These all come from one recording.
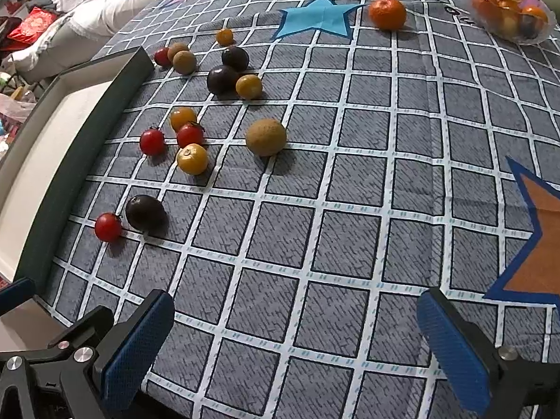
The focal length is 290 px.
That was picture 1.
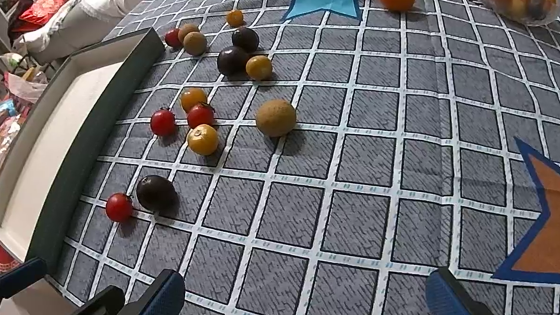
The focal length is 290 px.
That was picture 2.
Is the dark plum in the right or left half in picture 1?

left

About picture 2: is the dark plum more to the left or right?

left

